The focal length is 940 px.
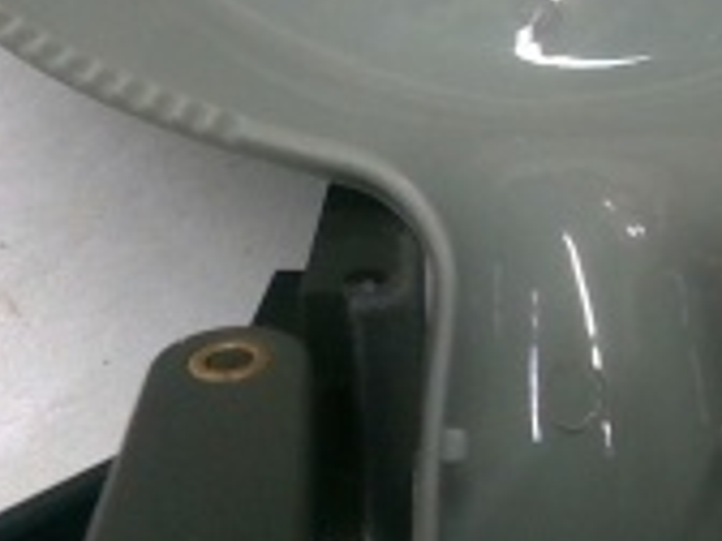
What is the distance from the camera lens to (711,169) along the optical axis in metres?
0.095

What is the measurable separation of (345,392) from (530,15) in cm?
6.2

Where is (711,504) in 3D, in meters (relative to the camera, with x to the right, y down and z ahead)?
(0.029, 0.019, 0.073)

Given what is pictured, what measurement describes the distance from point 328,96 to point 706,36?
0.048 meters

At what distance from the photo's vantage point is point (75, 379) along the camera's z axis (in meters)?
0.122

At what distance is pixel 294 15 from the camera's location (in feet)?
0.399

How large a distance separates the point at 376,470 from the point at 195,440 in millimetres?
19

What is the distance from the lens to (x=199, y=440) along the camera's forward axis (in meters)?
0.067

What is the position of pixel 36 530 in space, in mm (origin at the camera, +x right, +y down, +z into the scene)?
(-23, 19, 71)

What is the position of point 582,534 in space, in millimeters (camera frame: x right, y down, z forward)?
(18, 22, 75)

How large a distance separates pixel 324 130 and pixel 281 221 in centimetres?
3.1

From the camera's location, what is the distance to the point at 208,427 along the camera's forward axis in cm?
6.8

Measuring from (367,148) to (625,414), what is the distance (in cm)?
3.6

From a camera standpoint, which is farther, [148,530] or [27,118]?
[27,118]

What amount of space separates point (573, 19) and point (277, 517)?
0.082m

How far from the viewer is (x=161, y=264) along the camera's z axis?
0.124 metres

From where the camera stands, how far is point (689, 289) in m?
0.084

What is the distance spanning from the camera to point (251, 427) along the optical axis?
0.223 feet

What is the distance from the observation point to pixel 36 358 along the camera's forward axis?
0.123 metres
